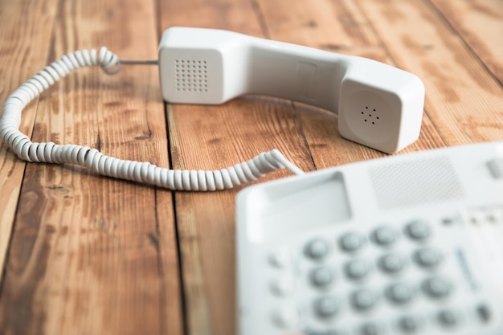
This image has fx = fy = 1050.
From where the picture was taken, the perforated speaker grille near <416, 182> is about 58.4 cm away.
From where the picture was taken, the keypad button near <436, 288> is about 53.1 cm away.
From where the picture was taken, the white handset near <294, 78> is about 76.2 cm away.
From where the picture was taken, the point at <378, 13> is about 93.1 cm away.
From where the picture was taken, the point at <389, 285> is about 54.0 cm away.
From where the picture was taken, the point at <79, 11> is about 93.6 cm away.
